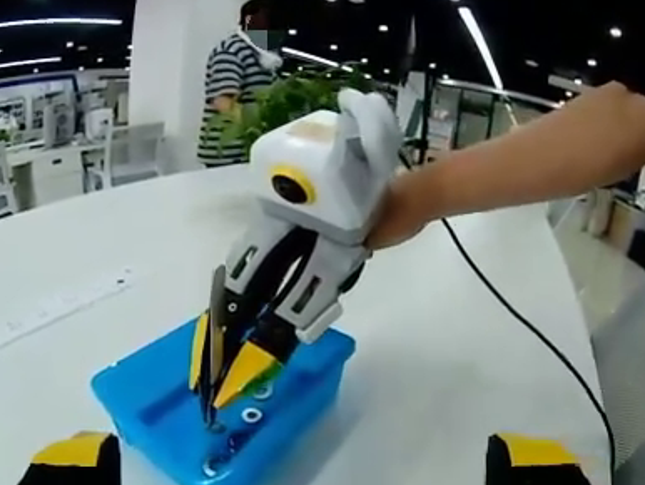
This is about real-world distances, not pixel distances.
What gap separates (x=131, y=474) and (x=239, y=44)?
151.8cm

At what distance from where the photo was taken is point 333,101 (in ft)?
2.109

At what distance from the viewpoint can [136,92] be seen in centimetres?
298.1

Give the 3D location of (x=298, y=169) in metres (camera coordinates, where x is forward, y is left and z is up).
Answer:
(0.179, 0.012, 0.038)

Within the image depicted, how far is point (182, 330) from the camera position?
0.257 m

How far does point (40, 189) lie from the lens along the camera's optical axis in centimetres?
181.0

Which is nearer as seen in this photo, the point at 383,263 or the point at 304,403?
the point at 304,403

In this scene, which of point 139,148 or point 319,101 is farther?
point 139,148

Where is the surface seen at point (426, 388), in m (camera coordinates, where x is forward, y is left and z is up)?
(0.292, -0.097, -0.131)

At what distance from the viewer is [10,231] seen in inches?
21.66

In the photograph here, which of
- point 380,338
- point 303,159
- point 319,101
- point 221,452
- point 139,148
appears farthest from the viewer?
point 139,148

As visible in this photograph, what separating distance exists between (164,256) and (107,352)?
23.4cm

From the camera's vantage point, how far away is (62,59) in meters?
3.453

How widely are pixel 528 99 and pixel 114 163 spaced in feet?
19.584

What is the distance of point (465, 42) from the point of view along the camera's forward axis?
417.1cm

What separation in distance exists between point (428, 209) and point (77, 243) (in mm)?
572

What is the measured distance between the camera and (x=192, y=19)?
2.604 m

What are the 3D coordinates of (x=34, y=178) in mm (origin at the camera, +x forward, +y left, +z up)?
(1748, 1896, 496)

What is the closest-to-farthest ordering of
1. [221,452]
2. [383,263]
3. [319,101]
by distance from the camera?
[221,452], [383,263], [319,101]

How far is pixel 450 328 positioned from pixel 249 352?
0.281 meters

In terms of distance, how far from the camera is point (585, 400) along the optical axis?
10.72 inches

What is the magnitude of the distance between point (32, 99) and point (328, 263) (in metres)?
5.340
